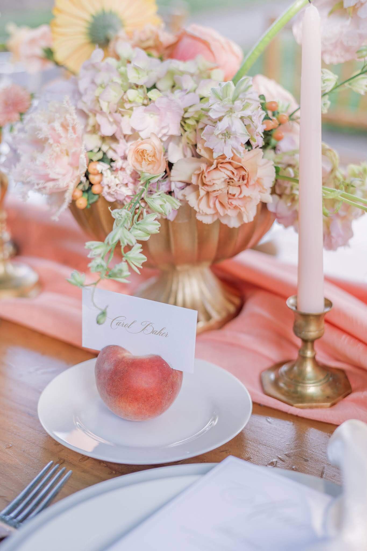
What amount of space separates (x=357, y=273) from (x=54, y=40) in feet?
1.88

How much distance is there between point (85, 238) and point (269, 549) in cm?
76

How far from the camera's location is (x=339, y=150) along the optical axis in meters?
1.94

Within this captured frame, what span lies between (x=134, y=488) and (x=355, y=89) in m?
0.48

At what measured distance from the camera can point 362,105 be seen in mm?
1826

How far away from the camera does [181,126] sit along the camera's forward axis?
580 mm

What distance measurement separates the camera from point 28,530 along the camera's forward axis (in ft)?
1.18

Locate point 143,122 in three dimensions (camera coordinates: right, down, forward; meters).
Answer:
(-0.04, -0.16, 0.57)

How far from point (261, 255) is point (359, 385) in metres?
0.31

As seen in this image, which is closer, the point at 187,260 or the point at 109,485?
the point at 109,485

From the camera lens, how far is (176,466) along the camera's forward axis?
43cm

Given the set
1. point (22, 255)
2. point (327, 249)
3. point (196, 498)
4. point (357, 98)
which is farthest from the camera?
point (357, 98)

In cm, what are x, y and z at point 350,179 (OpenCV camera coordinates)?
(19, -11, 62)

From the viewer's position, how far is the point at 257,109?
511 millimetres

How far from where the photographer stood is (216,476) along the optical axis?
1.28 feet

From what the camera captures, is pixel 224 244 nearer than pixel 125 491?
No

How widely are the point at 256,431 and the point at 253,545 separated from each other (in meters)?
0.21

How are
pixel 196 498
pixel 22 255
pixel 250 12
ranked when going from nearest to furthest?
1. pixel 196 498
2. pixel 22 255
3. pixel 250 12

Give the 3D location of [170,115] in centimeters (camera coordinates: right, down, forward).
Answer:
(-1, -16, 56)

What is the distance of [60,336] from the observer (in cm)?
73

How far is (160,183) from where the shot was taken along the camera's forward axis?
589mm

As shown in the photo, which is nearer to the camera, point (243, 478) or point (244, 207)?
point (243, 478)

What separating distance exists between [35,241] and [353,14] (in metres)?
0.70
